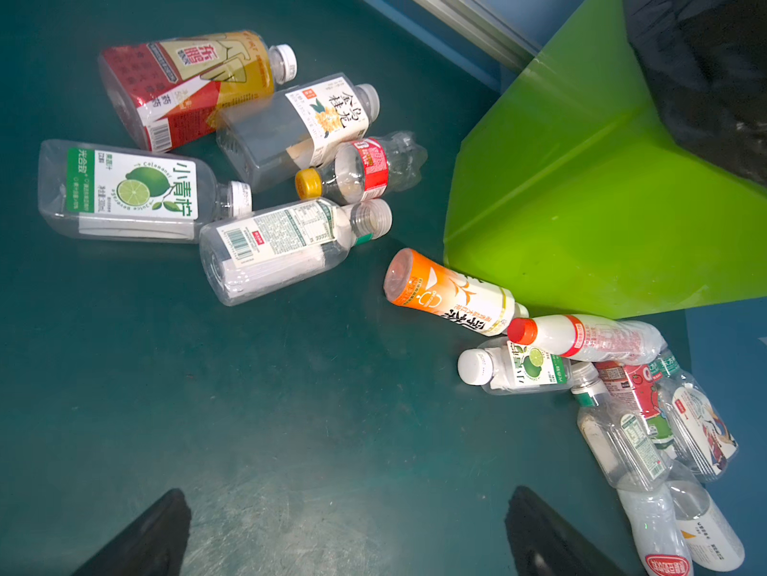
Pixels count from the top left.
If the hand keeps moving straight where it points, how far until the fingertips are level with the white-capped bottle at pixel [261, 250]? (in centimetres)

About 20.0 centimetres, forward only.

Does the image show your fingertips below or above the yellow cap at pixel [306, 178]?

The fingertips appear below the yellow cap at pixel [306, 178] in the image.

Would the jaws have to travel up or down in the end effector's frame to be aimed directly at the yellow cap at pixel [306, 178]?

Move the gripper up.

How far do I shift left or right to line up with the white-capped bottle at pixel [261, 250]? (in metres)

Looks like 0.067 metres to the left.

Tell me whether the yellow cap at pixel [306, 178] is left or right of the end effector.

left

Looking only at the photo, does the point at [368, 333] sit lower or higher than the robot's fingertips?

The point at [368, 333] is higher in the photo.

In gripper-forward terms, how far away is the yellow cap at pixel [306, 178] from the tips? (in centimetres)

About 28.4 centimetres.

